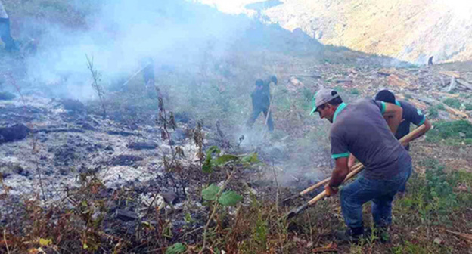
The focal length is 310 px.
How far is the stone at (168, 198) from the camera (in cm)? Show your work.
Edges: (161, 195), (177, 195)
Real size ~ 18.1 cm
Size in the image = 177 - 161 = 16 px
Distance = focal length * real size / size in the image = 310 * 18.1 / 16 = 350.7 cm
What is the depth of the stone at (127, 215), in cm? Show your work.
Edges: (114, 213), (138, 218)
Real size ~ 23.6 cm
Size in the image = sqrt((138 - 114)**2 + (218 - 213)**2) = 25 px
Distance = focal length * real size / size in the image = 310 * 23.6 / 25 = 292.6 cm
